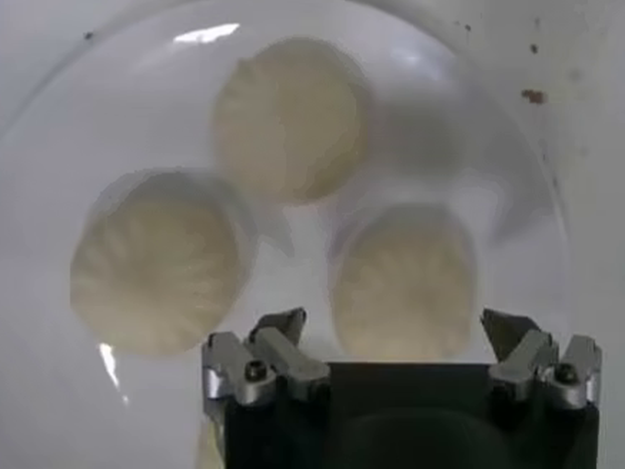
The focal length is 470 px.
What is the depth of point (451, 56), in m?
0.262
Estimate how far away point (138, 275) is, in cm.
24.1
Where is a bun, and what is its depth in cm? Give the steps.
Location: (404, 282)
Opposite edges: (332, 293), (472, 293)
Size in pixels = 472 - 332 = 140 px
Actual size: about 7.9 cm
Distance = focal length * actual size / size in pixels = 470 * 7.9 / 140 = 26.5 cm
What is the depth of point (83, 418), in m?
0.239
